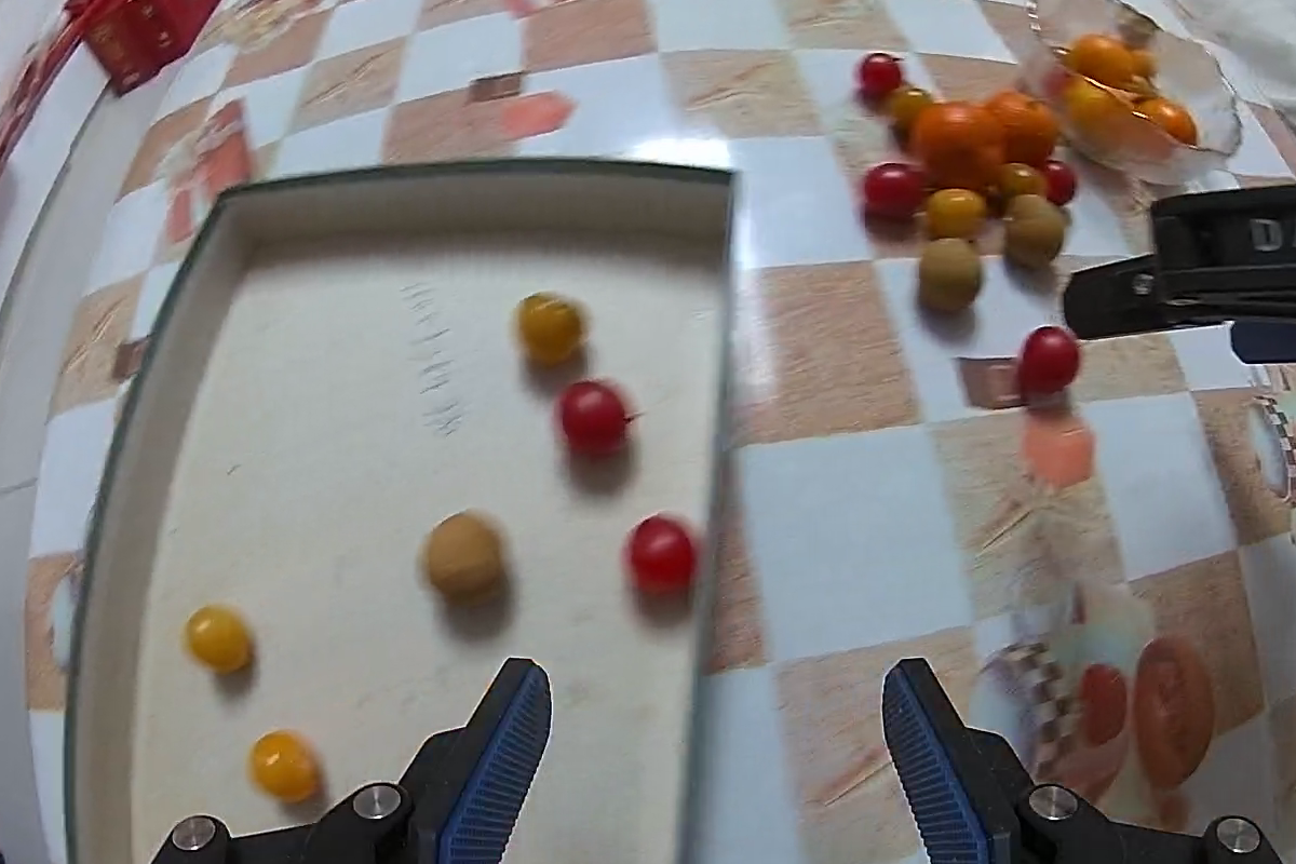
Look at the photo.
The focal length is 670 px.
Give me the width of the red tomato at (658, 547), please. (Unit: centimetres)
1.9 cm

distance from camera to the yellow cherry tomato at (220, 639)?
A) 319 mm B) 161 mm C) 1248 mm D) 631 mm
B

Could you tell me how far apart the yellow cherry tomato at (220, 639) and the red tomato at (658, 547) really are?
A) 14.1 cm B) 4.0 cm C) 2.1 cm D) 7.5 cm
A

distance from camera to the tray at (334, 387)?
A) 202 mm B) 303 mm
A

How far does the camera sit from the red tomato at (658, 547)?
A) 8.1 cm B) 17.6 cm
B

